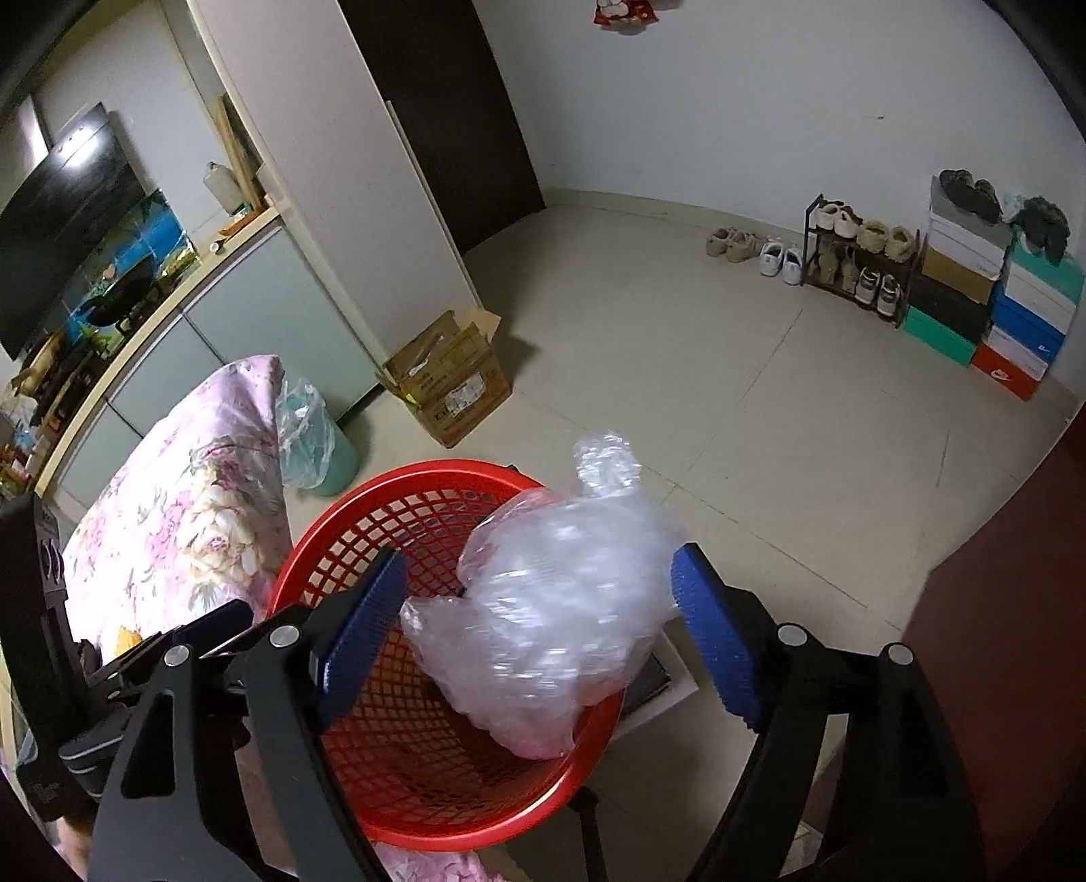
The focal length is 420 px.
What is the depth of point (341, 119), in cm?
65.0
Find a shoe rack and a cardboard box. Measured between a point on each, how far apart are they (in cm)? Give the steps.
Shoe rack: at (816, 240), depth ~ 109.1 cm
Cardboard box: at (446, 374), depth ~ 105.6 cm
Gap across the image ~ 131.7 cm
Depth gap = 109.1 - 105.6 = 3.5 cm
Distance = sqrt(gap across the image**2 + depth gap**2) = sqrt(131.7**2 + 3.5**2) = 131.7 cm
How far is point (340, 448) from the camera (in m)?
1.147
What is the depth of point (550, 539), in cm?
13.6
